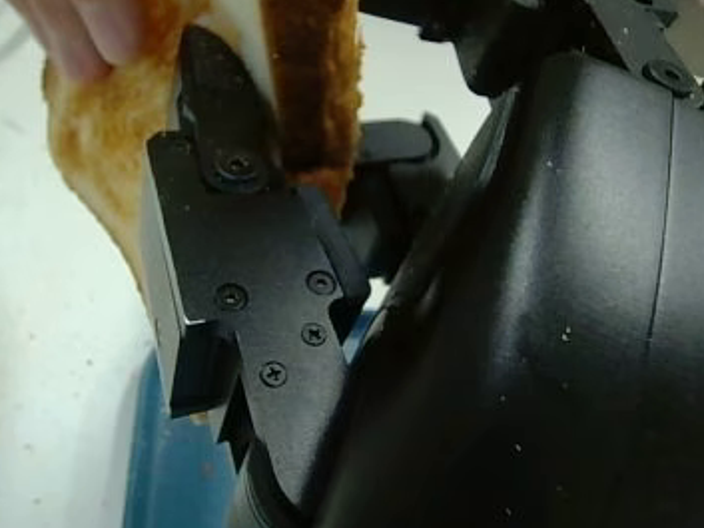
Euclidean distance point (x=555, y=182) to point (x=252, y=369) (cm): 3.9
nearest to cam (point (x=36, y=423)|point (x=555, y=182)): point (x=555, y=182)
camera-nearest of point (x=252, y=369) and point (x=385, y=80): point (x=252, y=369)
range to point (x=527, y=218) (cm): 6.2
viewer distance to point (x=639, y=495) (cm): 5.4
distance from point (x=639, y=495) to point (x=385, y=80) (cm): 38.7
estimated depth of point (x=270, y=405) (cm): 6.6
